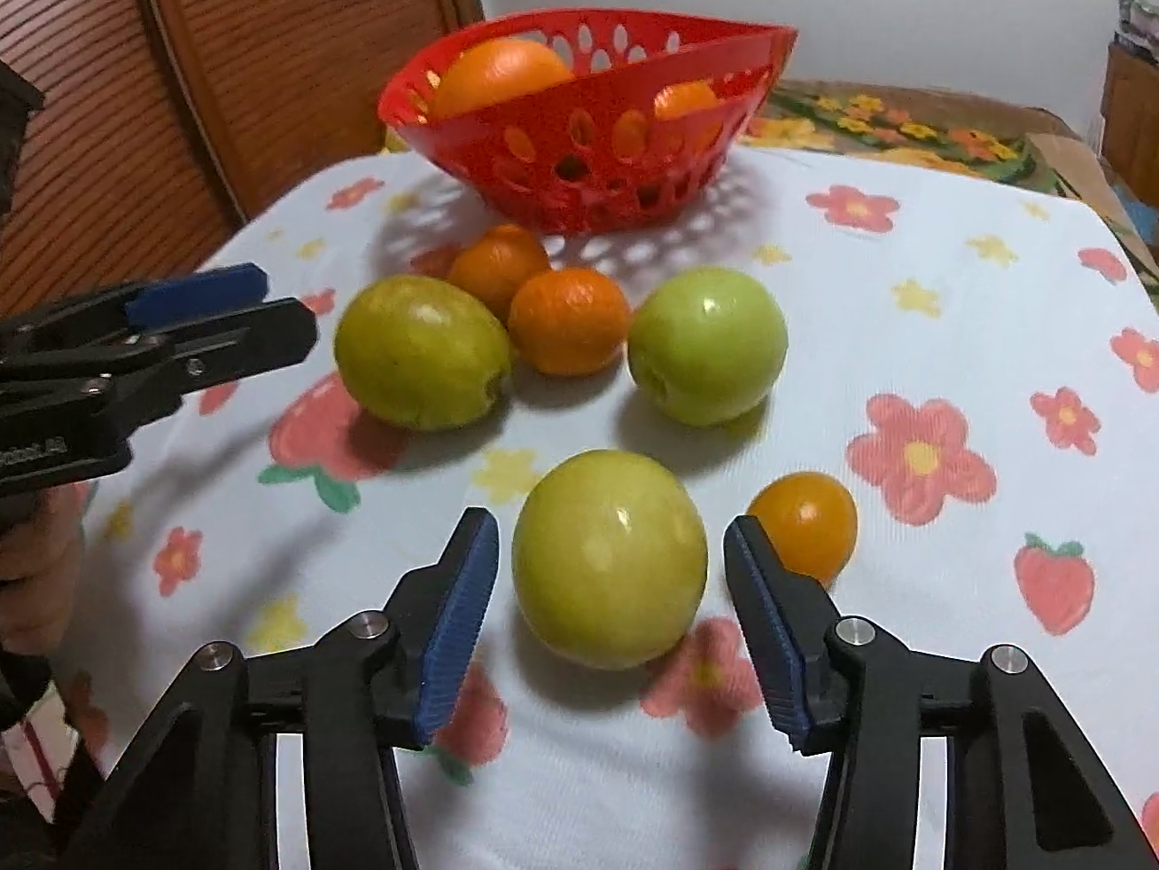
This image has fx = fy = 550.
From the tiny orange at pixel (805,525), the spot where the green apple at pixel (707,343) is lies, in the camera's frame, 2.1 centimeters to the left, 4.7 centimeters up and 2.8 centimeters forward.
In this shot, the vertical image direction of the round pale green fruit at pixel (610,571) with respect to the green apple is down.
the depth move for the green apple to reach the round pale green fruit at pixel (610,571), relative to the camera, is closer
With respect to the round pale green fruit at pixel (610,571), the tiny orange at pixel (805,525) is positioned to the right in the frame.
